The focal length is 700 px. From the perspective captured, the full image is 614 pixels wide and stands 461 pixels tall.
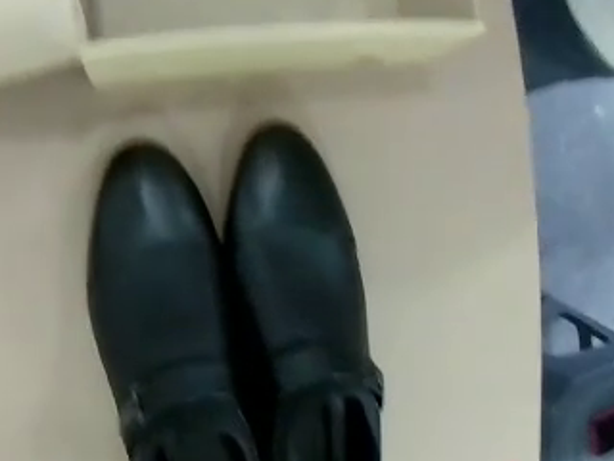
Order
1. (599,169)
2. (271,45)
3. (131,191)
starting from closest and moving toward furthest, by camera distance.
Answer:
1. (271,45)
2. (131,191)
3. (599,169)

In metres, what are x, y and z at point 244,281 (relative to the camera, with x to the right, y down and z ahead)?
(-0.036, 0.029, 0.399)

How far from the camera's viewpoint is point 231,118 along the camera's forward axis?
1.461 ft

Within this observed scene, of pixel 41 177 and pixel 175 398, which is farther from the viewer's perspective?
pixel 41 177

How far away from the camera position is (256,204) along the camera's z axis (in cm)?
40.8

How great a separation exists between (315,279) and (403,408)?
0.473 ft

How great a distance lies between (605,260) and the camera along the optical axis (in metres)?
1.525

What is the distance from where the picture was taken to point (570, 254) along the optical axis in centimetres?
150.2

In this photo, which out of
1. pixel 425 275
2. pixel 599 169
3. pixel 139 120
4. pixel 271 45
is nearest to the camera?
pixel 271 45

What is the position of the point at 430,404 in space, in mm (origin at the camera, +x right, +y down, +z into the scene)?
(92, 124, 489)

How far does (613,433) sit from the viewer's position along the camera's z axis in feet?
3.582

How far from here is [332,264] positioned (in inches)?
16.22

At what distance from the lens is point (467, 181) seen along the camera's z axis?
0.484m

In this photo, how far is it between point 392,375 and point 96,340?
8.12 inches

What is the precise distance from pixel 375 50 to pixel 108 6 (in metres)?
0.173

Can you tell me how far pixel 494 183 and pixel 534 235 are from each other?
51mm

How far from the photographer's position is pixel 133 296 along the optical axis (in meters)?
0.388

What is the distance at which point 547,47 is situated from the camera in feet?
2.254

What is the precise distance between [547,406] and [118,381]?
87.7 centimetres

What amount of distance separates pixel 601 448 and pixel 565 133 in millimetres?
707

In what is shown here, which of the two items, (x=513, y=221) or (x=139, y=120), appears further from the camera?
(x=513, y=221)

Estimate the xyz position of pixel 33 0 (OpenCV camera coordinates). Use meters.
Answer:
(-0.173, -0.153, 0.412)

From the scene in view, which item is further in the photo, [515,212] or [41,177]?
[515,212]
